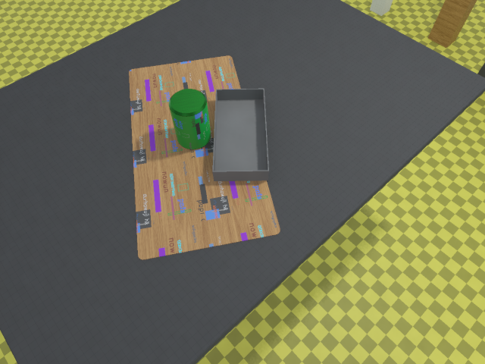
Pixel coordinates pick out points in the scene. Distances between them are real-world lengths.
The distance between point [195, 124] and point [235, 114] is 6 inches.
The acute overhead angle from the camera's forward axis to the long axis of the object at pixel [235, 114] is 1 deg.
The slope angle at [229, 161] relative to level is 0 deg.
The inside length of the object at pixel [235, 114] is 9 inches.
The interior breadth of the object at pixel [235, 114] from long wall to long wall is 4 inches.
